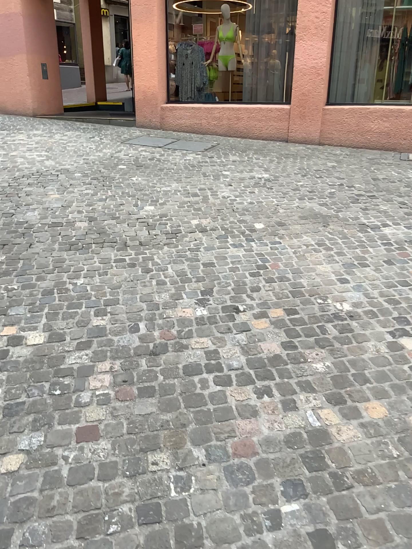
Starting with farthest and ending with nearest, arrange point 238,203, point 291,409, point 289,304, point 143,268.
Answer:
point 238,203 → point 143,268 → point 289,304 → point 291,409

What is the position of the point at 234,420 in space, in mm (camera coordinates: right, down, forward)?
(123, 652, 1959)

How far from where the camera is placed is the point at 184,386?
215 centimetres

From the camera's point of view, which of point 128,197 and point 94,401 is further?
point 128,197

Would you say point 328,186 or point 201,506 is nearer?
point 201,506

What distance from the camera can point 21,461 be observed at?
176cm

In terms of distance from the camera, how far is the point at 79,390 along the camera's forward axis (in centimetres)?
212

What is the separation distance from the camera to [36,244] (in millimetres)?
3609

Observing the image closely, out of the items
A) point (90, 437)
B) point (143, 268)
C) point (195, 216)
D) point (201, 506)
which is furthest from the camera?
point (195, 216)

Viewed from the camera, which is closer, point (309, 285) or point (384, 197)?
point (309, 285)

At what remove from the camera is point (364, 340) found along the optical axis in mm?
2479

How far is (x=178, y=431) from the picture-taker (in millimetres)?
1902

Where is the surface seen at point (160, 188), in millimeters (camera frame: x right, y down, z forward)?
(-473, -854, 4887)

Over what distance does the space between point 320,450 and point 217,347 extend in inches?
30.9

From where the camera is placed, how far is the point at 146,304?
280 centimetres

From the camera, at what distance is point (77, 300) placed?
2844mm

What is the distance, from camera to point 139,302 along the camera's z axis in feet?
9.27

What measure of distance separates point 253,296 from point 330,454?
126 cm

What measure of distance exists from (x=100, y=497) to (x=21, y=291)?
1680 millimetres

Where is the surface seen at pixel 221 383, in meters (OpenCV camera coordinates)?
(0.08, 0.55, 2.17)

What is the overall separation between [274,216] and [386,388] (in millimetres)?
2312

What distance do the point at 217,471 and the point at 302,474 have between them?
321mm

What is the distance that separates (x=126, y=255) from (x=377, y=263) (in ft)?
6.09
